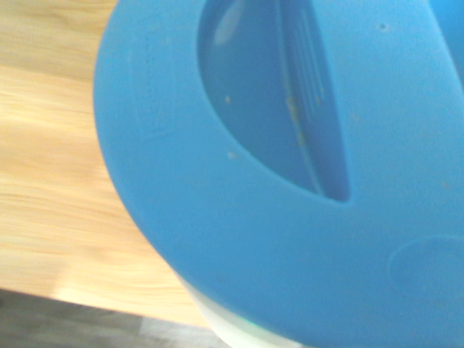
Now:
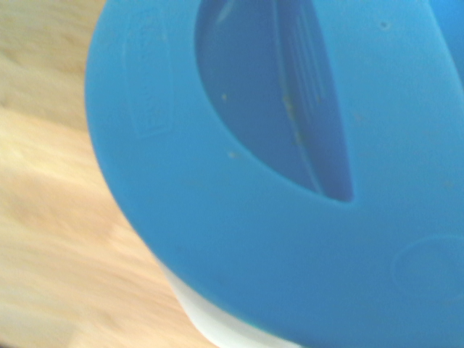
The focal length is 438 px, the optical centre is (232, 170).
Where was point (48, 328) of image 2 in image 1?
[42, 266]
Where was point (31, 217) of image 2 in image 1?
[13, 164]
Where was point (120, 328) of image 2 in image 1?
[111, 260]
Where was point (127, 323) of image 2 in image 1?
[117, 255]
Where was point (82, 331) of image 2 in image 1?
[74, 266]
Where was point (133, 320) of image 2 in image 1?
[122, 252]
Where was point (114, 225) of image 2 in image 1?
[95, 166]
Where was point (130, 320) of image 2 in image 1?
[119, 252]
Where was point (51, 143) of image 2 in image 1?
[24, 92]
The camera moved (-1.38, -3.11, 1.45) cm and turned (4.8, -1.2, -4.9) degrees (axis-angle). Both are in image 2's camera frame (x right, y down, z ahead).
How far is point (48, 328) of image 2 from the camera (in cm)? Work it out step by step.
Match in image 1: (42, 266)
Lens distortion: small
Without the rotation = (42, 266) rotated by (-4.8, 1.2, 4.9) degrees = (40, 288)
Shift in y = 288 - 328 = -40 px
Pixels from centre = 288 - 170 = 118 px
Depth = (focal length * move down - pixels from centre * move ahead) / shift = (438 * (-3.11) - 118 * 1.45) / (-40) = (-1362.18 - 171.1) / (-40) = -1533.28 / (-40) = 38.3 cm
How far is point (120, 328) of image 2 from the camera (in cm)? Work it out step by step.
Match in image 1: (111, 260)
Lens distortion: small
Without the rotation = (111, 260) rotated by (-4.8, 1.2, 4.9) degrees = (110, 288)
Shift in y = 288 - 328 = -40 px
Pixels from centre = 288 - 170 = 118 px
Depth = (focal length * move down - pixels from centre * move ahead) / shift = (438 * (-3.11) - 118 * 1.45) / (-40) = (-1362.18 - 171.1) / (-40) = -1533.28 / (-40) = 38.3 cm
